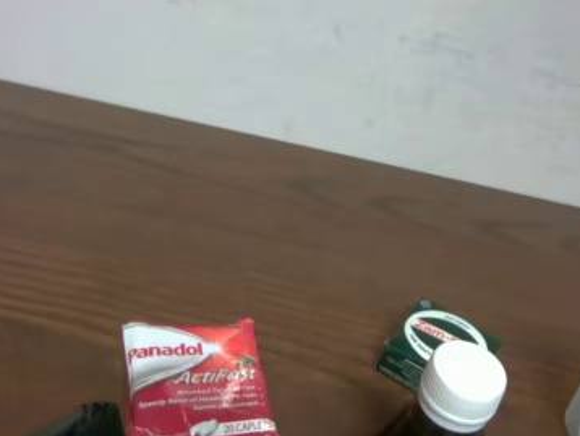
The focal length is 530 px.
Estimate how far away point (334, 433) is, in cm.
29.4
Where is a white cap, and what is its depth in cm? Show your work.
Pixel: (464, 373)
Edges: (442, 425), (481, 346)
Span in the image = sqrt((481 - 442)**2 + (425 - 346)**2) = 88 px
Physical span ~ 3.3 cm
Depth = focal length * physical span / span in the image = 530 * 3.3 / 88 = 19.9 cm
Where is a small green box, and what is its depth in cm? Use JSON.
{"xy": [431, 326], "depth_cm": 34.8}
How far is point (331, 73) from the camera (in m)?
0.564
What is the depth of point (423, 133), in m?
0.597
